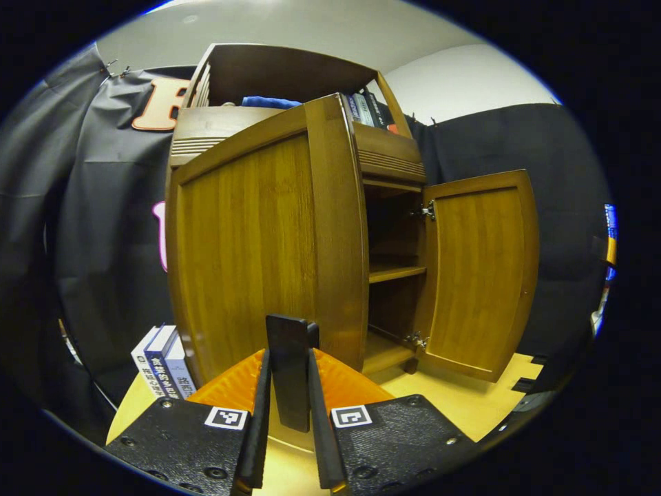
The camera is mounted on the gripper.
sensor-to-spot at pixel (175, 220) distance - 24.4 centimeters
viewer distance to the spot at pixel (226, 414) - 5.2 centimeters
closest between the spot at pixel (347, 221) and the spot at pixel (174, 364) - The spot at pixel (347, 221)
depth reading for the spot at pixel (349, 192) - 14.4 centimeters
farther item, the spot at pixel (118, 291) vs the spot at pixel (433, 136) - The spot at pixel (433, 136)
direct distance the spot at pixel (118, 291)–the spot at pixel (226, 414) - 64.4 centimeters
